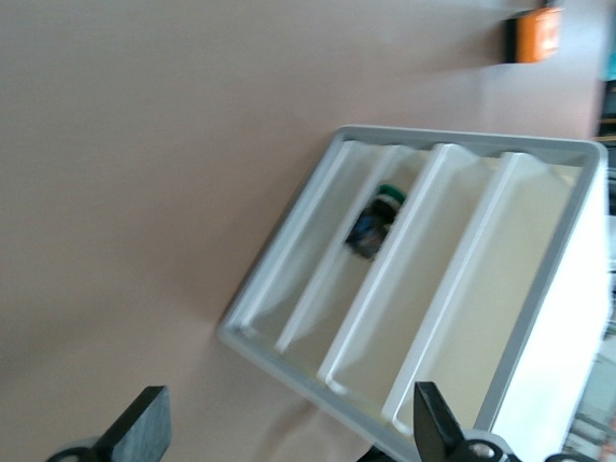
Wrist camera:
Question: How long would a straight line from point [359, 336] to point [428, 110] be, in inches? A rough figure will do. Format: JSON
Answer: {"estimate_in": 17}

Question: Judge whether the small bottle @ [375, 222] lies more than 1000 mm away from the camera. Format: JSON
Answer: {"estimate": false}

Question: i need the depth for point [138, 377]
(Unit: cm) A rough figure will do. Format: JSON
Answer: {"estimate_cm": 41}

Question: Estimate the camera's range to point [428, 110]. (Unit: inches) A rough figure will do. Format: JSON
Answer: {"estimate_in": 26}

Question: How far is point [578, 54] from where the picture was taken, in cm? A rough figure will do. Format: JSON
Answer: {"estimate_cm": 114}

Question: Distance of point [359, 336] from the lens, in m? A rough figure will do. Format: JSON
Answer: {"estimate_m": 0.38}

